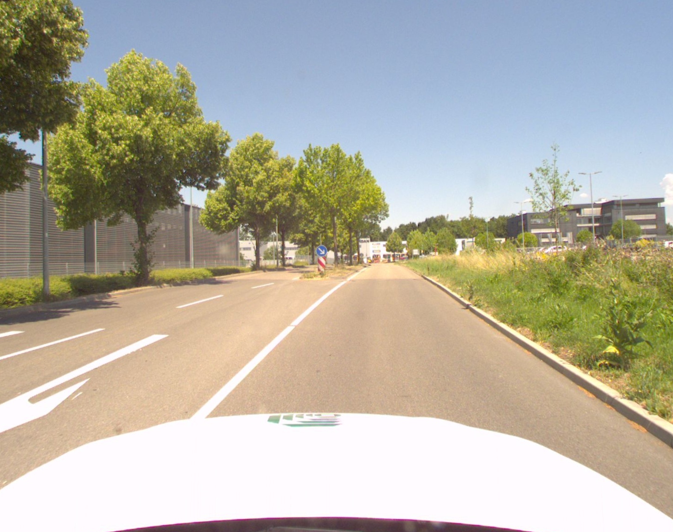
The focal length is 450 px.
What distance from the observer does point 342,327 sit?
864cm

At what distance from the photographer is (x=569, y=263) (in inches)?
486

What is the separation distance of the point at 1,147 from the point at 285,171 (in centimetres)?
2291

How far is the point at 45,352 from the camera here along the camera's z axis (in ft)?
20.2

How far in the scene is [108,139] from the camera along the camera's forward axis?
1444 centimetres

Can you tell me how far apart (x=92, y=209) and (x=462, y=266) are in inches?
644

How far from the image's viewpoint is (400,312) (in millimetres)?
10738

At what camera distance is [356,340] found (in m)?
7.43

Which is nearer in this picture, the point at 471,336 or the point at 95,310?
the point at 471,336

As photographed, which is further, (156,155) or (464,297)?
(156,155)

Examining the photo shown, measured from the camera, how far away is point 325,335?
25.5 ft

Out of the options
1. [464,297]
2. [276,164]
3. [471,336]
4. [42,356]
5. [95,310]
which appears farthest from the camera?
[276,164]

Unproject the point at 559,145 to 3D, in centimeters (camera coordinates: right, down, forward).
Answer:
(781, -423, 1652)

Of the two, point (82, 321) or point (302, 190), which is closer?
point (82, 321)

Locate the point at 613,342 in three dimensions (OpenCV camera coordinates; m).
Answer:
(3.11, 0.85, 5.49)

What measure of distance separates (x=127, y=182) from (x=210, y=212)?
53.6ft

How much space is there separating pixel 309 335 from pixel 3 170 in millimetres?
9452

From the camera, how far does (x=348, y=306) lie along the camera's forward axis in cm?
1159

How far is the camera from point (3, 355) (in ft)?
19.6

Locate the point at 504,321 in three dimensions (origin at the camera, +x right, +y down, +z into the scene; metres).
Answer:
(3.20, 1.03, 9.11)

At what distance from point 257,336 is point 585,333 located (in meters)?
4.95

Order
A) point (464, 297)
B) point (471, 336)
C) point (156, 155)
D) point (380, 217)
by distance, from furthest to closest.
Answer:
point (380, 217) > point (156, 155) > point (464, 297) > point (471, 336)

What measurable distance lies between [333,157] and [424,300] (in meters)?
18.6
